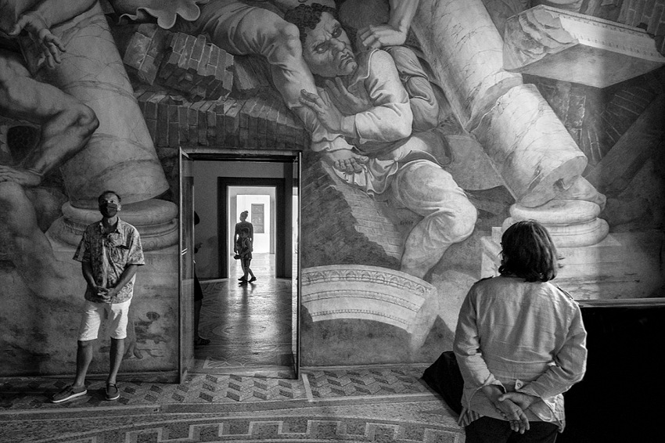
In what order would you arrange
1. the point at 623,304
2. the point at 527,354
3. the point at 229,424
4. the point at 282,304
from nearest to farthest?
1. the point at 527,354
2. the point at 623,304
3. the point at 229,424
4. the point at 282,304

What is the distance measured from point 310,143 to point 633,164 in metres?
3.58

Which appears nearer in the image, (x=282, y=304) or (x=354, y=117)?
(x=354, y=117)

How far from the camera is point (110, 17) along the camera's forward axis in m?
4.36

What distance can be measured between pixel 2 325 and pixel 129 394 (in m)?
1.40

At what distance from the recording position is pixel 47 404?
3850mm

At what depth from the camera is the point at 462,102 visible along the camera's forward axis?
489cm

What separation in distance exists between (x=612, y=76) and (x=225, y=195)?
7.15 meters

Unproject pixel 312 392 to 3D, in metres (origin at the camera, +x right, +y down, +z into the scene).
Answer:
(-0.18, 1.50, 4.20)

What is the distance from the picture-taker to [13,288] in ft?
14.2

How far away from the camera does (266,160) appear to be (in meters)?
4.86

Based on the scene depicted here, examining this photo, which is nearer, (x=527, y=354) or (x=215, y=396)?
(x=527, y=354)

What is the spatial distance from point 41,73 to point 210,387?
3209 millimetres

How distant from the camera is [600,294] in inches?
206

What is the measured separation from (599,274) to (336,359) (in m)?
3.03

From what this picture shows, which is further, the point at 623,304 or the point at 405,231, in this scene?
the point at 405,231

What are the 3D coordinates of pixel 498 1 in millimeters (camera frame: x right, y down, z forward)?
(1730, -2284, 4965)

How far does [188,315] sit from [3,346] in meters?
1.65

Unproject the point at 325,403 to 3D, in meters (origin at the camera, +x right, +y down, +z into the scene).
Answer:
(-0.06, 1.51, 3.97)

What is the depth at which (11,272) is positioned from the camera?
4.33 meters

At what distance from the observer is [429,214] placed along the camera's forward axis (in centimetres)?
484

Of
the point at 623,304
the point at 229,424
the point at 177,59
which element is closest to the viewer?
the point at 623,304

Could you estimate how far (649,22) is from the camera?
523 centimetres
